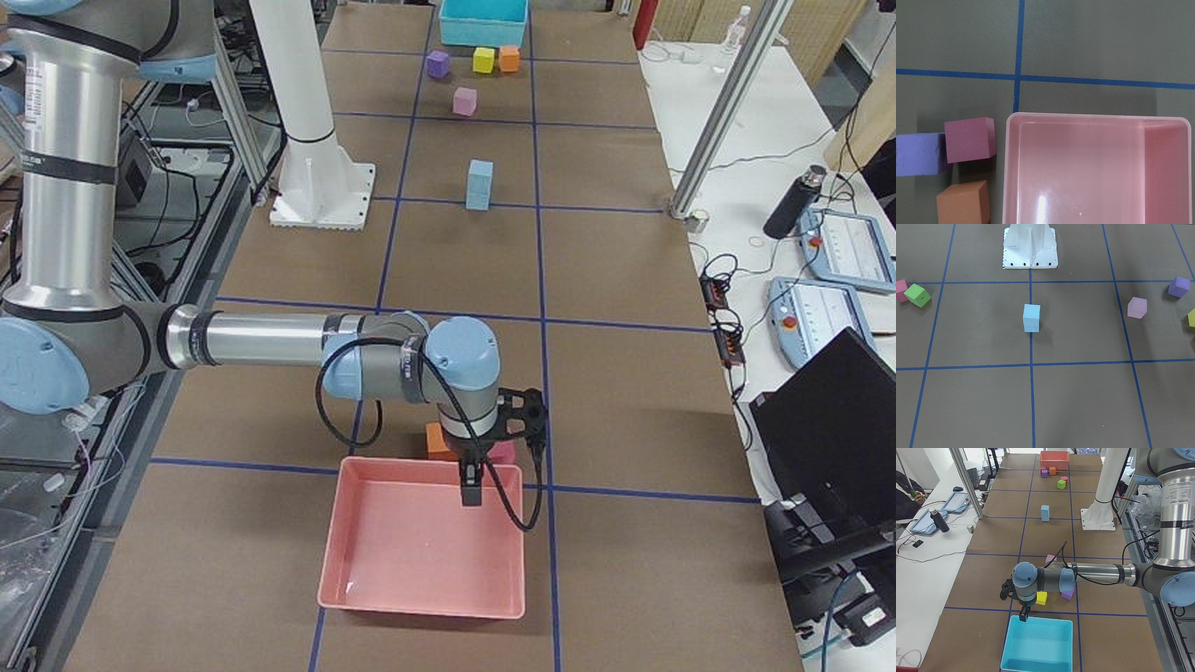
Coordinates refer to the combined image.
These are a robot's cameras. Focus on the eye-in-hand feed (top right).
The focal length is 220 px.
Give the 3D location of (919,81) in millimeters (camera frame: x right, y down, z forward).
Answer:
(-216, -50, 368)

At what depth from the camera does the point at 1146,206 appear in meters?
0.37

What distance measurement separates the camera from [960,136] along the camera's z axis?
31.1 centimetres

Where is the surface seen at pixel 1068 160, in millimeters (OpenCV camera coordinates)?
(40, 86, 372)

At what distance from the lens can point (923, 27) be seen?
375 millimetres

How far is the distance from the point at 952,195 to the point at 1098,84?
0.29 metres

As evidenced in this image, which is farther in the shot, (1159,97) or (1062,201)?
(1159,97)

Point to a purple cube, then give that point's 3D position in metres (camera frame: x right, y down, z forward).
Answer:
[920,154], at (-0.178, 0.061, 0.305)

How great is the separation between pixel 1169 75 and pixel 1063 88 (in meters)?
0.20

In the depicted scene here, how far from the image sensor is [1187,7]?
40.7cm

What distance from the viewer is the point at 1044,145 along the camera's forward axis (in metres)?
0.37

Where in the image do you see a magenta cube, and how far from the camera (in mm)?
(970,140), 311 mm

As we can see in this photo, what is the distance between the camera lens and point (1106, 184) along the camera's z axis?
0.37 m

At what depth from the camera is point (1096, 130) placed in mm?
378

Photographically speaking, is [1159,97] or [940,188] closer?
[940,188]

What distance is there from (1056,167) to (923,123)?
0.24 metres

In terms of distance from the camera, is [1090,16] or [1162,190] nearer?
[1162,190]

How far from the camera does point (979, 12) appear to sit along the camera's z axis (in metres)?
0.38
